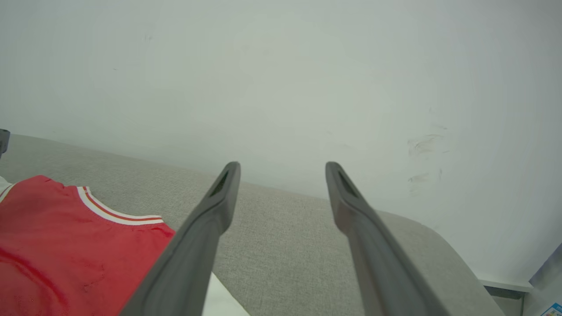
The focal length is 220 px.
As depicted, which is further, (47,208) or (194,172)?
(194,172)

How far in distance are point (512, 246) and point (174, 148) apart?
3.512 feet

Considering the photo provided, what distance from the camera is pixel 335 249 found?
0.305 metres

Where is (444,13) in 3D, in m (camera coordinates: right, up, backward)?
(0.344, 0.302, -0.431)

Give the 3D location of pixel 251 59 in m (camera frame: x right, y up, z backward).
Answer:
(-0.070, 0.235, -0.510)

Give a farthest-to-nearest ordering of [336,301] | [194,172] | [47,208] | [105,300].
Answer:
[194,172] → [47,208] → [336,301] → [105,300]

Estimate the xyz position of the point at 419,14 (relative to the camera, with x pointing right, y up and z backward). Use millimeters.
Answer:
(293, 302, -438)

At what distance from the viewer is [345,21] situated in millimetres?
460

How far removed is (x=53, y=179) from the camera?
0.329m

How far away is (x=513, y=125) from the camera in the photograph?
0.494 m

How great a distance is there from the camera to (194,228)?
0.239ft

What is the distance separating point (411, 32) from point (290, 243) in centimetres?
49.9

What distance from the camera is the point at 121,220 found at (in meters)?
0.280

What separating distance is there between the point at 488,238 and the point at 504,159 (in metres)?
0.259

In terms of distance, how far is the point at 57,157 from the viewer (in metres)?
0.401

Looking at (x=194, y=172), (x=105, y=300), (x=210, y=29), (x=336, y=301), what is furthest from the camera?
(x=210, y=29)

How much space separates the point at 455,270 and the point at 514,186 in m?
0.440

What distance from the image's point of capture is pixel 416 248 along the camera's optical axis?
345 mm

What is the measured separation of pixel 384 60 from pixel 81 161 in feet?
2.194

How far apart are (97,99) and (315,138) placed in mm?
634

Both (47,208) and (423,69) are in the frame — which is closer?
(47,208)

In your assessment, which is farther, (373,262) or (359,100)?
(359,100)

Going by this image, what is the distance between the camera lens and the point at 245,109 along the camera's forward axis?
0.556m
